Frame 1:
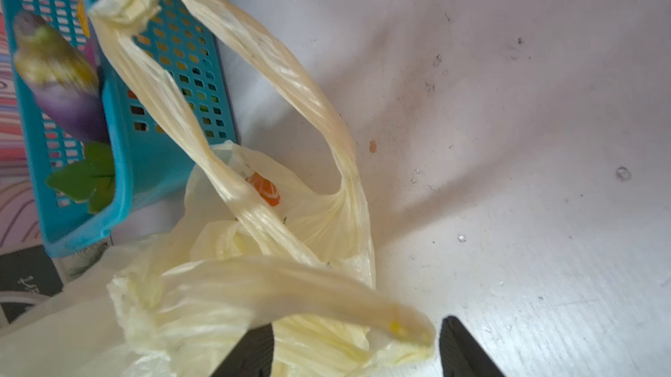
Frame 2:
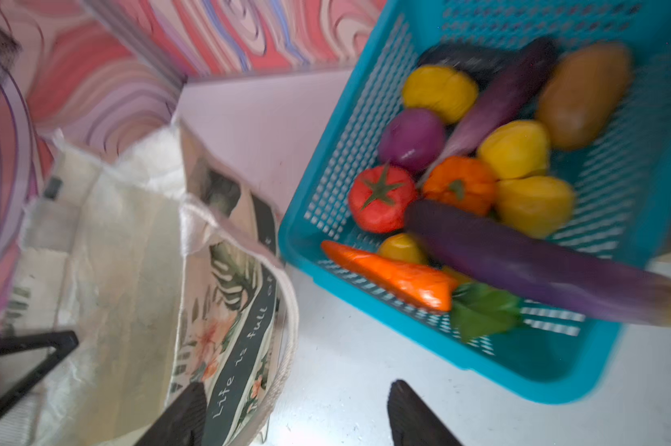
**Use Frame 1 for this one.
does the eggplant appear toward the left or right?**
left

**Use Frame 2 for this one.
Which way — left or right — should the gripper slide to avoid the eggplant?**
left

